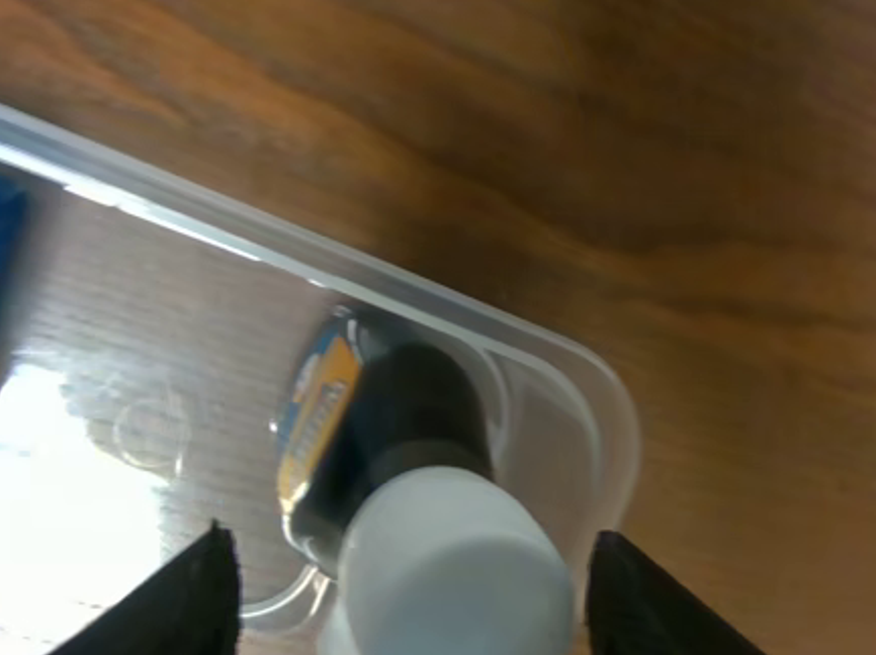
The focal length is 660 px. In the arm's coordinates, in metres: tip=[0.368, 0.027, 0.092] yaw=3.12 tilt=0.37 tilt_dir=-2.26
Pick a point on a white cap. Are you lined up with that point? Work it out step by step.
White cap: pixel (452, 579)
Where the gripper would land: (411, 583)
Gap right in the image ≈ 0.003 m
Gap up in the image ≈ 0.007 m
Image right, in the arm's axes = (cos(yaw), sin(yaw)) = (cos(3.12), sin(3.12)) = (-1.000, 0.022)
Image up, in the arm's axes = (-sin(yaw), cos(yaw)) = (-0.022, -1.000)
Move = gap right × image right + gap up × image up = 0.003 × (-1.000, 0.022) + 0.007 × (-0.022, -1.000) = (-0.003, -0.007) m
Goal = tip + move = (0.368, 0.027) + (-0.003, -0.007) = (0.365, 0.020) m
Length of the move = √((-0.003)² + (-0.007)²) = 0.008 m
Lined up (within 0.02 m)? 0.008 < 0.02, so yes
